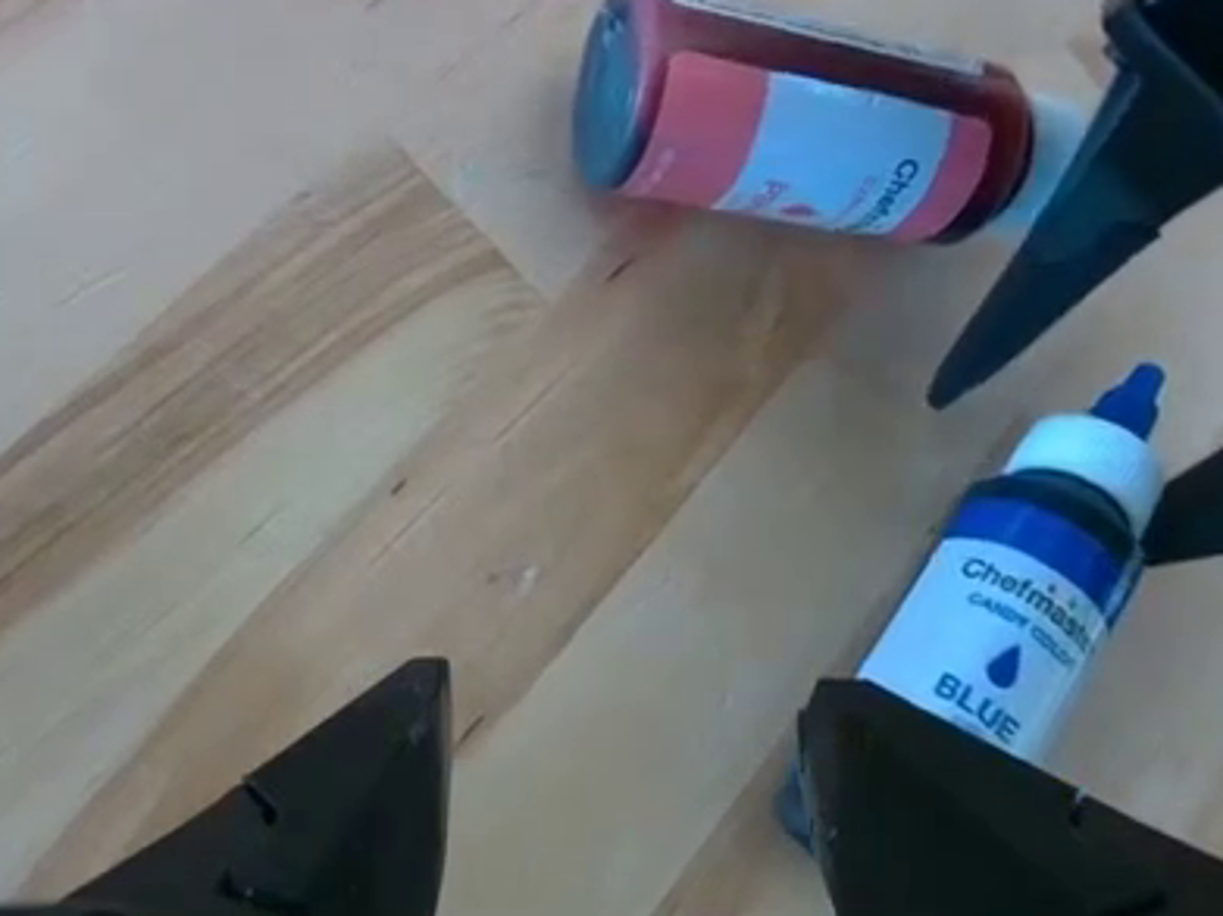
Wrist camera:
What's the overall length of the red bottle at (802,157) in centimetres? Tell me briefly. around 8.5 centimetres
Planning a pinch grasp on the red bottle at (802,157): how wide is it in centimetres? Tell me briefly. Somewhere near 3.2 centimetres.
